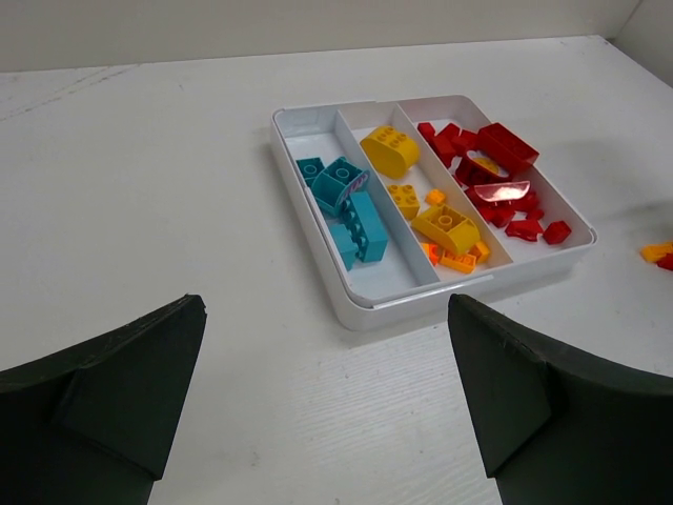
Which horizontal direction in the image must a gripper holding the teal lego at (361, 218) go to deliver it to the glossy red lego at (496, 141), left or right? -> right
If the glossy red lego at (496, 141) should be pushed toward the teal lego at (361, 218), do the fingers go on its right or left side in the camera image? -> right
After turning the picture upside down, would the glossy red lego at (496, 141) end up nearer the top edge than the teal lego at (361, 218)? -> no
